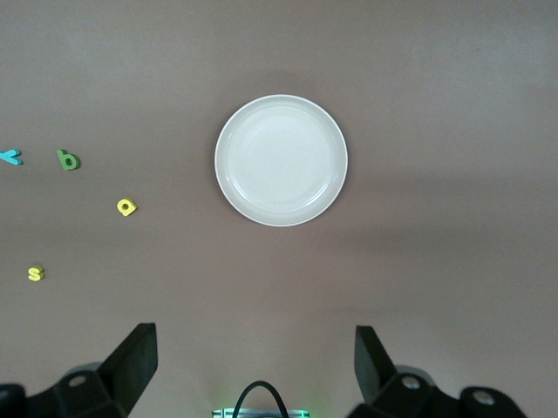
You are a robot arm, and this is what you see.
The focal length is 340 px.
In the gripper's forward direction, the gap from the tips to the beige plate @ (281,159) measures 37 centimeters.
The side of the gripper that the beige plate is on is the right.
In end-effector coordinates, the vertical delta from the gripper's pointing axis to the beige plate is 10 centimeters up.
